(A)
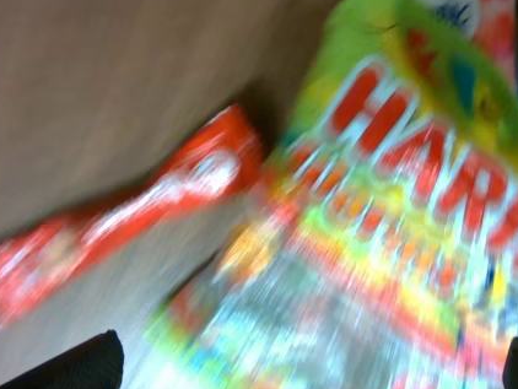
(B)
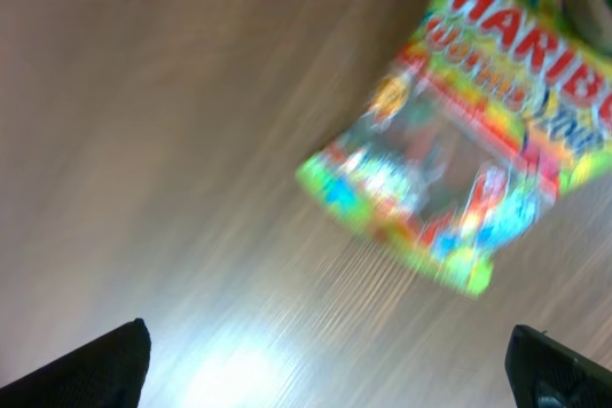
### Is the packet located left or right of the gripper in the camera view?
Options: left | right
right

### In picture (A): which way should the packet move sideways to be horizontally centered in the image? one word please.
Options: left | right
right

